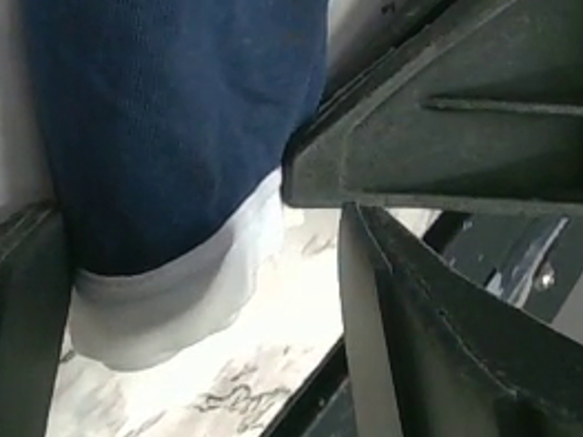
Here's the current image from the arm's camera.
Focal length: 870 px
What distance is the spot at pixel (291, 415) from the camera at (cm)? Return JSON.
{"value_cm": 26.2}
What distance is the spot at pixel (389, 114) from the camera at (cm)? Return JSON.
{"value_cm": 18.8}
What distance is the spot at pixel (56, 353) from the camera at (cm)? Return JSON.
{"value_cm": 14.3}
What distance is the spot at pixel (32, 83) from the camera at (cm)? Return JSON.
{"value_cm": 13.7}
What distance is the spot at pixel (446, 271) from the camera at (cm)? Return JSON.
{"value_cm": 11.2}
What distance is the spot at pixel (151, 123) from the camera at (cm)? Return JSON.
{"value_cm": 13.7}
